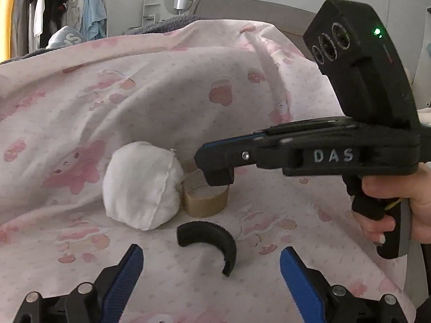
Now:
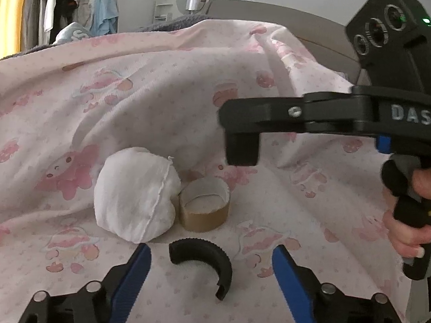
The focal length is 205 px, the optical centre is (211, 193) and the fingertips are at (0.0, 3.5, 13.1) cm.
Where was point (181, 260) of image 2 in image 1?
[188, 243]
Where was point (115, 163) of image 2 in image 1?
[122, 157]
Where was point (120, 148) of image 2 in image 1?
[126, 143]
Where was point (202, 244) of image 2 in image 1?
[207, 227]
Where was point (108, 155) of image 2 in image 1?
[115, 149]
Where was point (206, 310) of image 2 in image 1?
[214, 287]
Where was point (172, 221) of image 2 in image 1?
[177, 207]
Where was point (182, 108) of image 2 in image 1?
[182, 104]
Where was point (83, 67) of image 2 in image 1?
[84, 69]
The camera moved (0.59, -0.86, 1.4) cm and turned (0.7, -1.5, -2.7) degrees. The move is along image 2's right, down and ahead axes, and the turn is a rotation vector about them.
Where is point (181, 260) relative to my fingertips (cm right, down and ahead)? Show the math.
In image 1: (188, 243)
Lens distortion: too large to triangulate
Depth: about 14.2 cm
Right of the camera: about -2.2 cm
Down from the camera: about 4.9 cm
From the fingertips = (right, down, depth) - fingertips = (-2.2, 4.9, 14.2) - (0.0, 3.5, 13.1) = (-2.2, 1.4, 1.1) cm
Between the fingers? maybe
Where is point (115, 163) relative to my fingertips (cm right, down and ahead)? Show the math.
In image 1: (122, 157)
Lens distortion: too large to triangulate
Depth: about 14.1 cm
Right of the camera: about -7.3 cm
Down from the camera: about -2.3 cm
From the fingertips = (right, down, depth) - fingertips = (-7.3, -2.3, 14.1) - (0.0, 3.5, 13.1) = (-7.3, -5.8, 1.0) cm
Between the fingers? no
